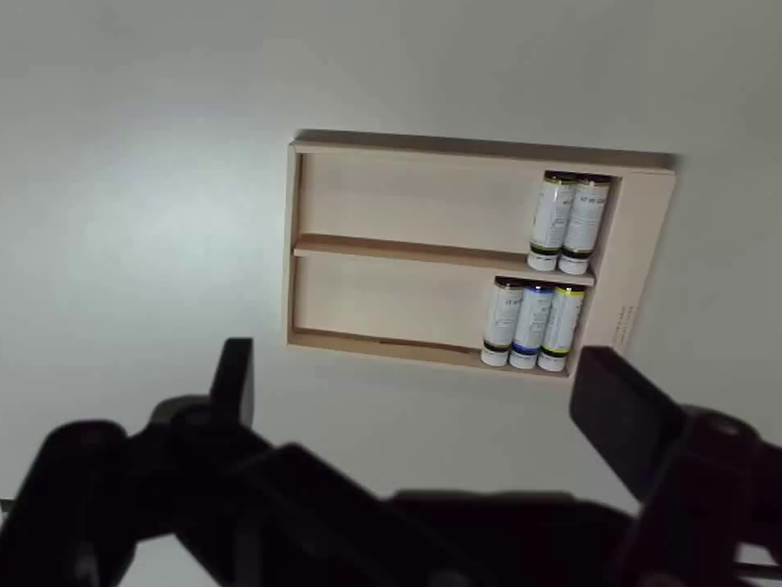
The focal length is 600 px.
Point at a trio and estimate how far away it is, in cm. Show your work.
Pixel: (533, 324)
Edges: (487, 320), (574, 330)
Apparent size = sqrt((574 - 487)^2 + (330 - 320)^2) = 88 px
Physical size ≈ 7.1 cm
Distance from the camera = focal length * physical size / apparent size = 600 * 7.1 / 88 = 48.4 cm
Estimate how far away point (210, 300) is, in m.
0.553
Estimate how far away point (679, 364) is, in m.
0.522
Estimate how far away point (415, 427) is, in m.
0.582
